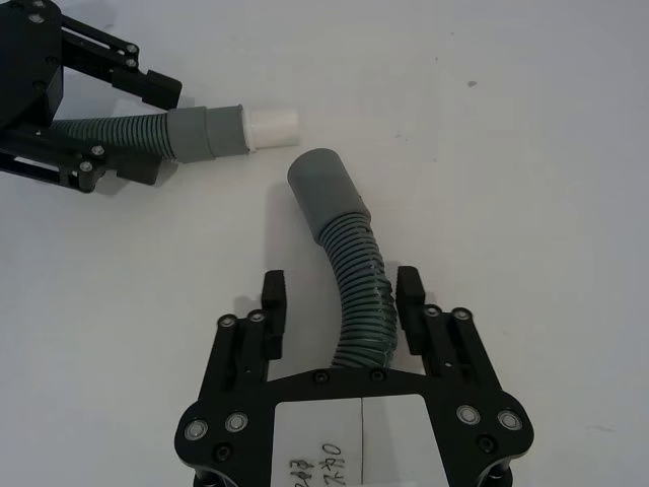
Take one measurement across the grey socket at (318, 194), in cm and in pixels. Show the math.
Actual size: about 2.4 cm
Edge pixels: (300, 204), (350, 178)
Size in pixels = sqrt((350 - 300)^2 + (204 - 178)^2) = 56 px
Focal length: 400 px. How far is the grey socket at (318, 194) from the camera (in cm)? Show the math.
Distance from the camera = focal length * actual size / size in pixels = 400 * 2.4 / 56 = 17.1 cm
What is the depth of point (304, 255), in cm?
18.2
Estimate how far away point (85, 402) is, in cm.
16.2
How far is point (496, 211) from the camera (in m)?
0.185
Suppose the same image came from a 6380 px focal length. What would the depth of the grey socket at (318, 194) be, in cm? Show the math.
Distance from the camera = focal length * actual size / size in pixels = 6380 * 2.4 / 56 = 273.4 cm
